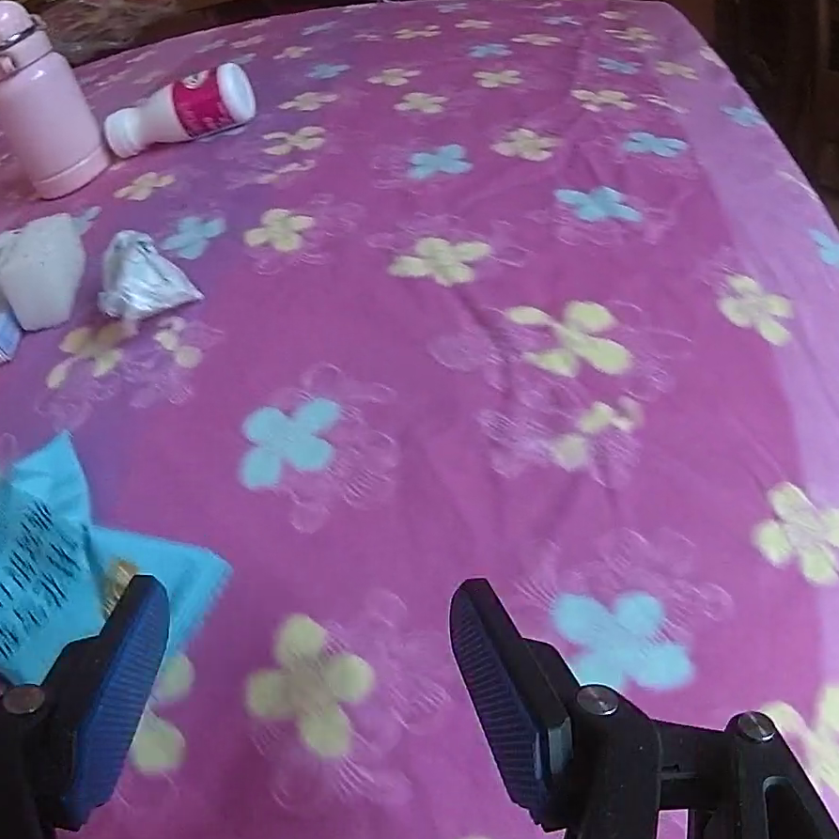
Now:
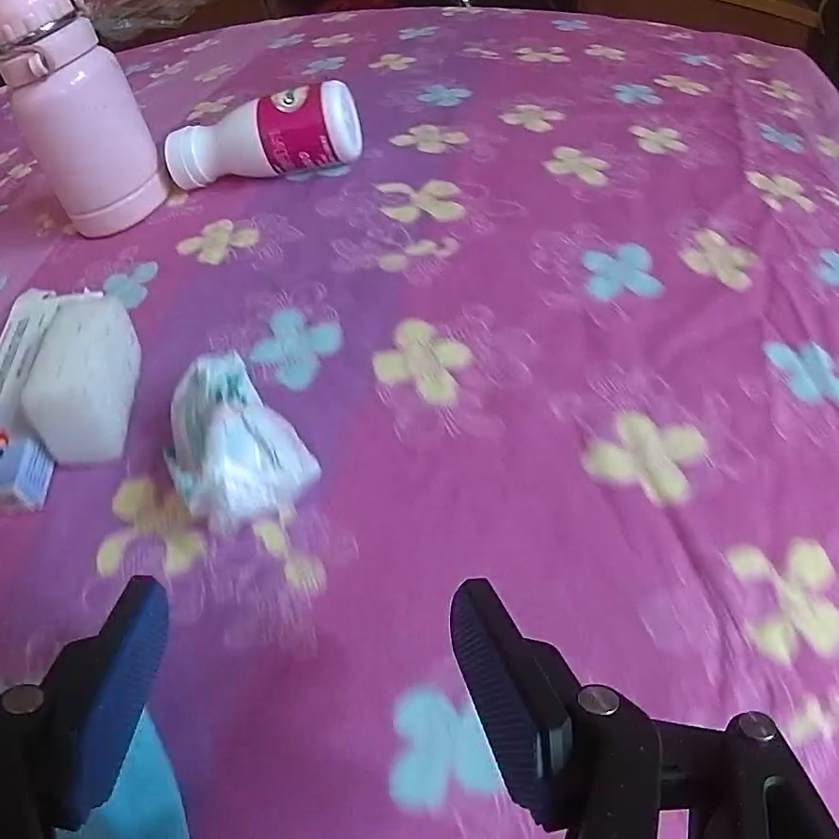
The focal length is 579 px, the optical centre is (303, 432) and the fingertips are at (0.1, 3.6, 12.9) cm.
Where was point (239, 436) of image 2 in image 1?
[142, 266]
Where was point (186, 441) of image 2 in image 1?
[109, 282]
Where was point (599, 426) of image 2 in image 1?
[404, 248]
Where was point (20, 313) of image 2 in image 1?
out of view
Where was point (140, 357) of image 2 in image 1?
[85, 260]
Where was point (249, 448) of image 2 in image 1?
[149, 273]
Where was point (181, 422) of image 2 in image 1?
[106, 272]
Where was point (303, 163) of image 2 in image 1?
[208, 126]
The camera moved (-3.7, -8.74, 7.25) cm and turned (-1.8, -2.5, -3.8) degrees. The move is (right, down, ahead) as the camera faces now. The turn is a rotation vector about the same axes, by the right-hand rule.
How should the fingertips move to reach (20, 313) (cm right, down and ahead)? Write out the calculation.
Same point in image 1: out of view, so can't triangulate
Estimated depth ≈ 26.5 cm
Right of the camera ≈ -14.4 cm
Down from the camera ≈ -6.1 cm
Offset = (right, down, depth) - fingertips = (-14.4, -6.1, 26.5) - (0.1, 3.6, 12.9) = (-14.5, -9.7, 13.6) cm
Is that point where the fingertips would close? no
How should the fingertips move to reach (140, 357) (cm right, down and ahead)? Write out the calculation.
Same point in image 1: (85, 260)
Lens distortion: too large to triangulate
Estimated depth ≈ 23.9 cm
Right of the camera ≈ -7.0 cm
Down from the camera ≈ -3.2 cm
Offset = (right, down, depth) - fingertips = (-7.0, -3.2, 23.9) - (0.1, 3.6, 12.9) = (-7.1, -6.8, 11.0) cm
Is that point where the fingertips would close? no
